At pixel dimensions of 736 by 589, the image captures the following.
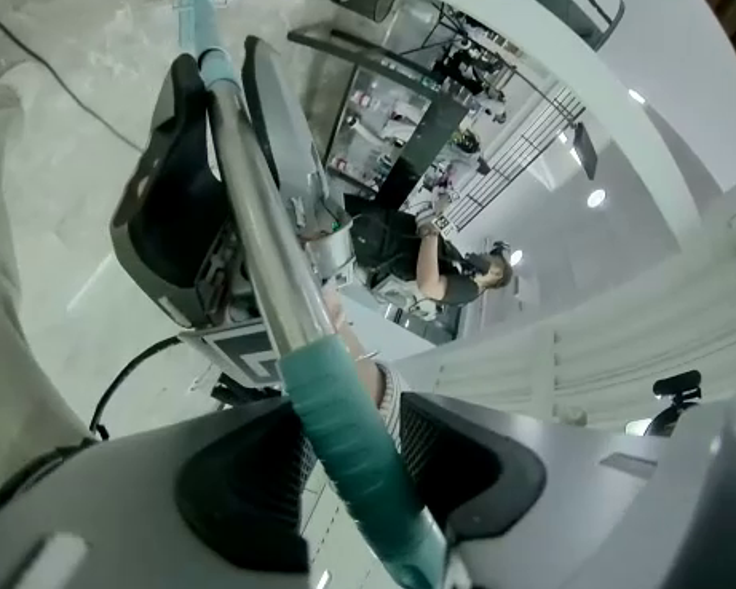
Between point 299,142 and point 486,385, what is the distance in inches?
124.29

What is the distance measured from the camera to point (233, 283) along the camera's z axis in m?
0.12

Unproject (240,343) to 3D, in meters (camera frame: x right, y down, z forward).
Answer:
(-0.068, 0.027, 0.119)

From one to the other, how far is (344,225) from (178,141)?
111mm

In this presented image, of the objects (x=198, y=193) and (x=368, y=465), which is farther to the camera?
(x=198, y=193)

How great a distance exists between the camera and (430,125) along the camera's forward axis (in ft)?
2.95

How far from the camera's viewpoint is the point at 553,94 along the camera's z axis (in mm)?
3430

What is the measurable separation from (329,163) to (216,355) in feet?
5.31

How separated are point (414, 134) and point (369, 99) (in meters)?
0.34

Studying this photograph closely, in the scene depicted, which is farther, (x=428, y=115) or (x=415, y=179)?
(x=415, y=179)

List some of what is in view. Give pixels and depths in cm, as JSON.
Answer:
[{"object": "teal grip", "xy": [355, 457], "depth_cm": 7.6}]

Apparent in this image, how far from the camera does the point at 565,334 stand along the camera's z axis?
197.0cm

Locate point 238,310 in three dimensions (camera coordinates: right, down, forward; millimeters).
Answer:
(-70, 9, 121)

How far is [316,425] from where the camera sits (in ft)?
0.26

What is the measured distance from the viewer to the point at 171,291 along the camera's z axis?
0.10 m

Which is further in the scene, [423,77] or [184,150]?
[423,77]

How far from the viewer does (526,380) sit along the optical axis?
2191mm

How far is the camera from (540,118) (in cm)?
391.7
